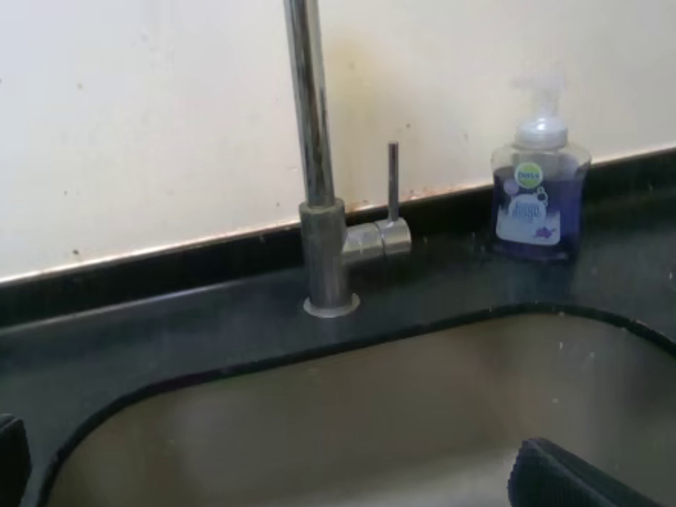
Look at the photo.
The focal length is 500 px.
Sweeping across the image from its right edge, which of the faucet seen at (309, 153) or the blue soap bottle seen at (540, 193) would the gripper draw level with first?
[a] the faucet [b] the blue soap bottle
[b]
The arm nudges the blue soap bottle seen at (540, 193) directly toward the faucet seen at (309, 153). In which image direction does the blue soap bottle seen at (540, 193) move, right or left?
[a] right [b] left
[b]
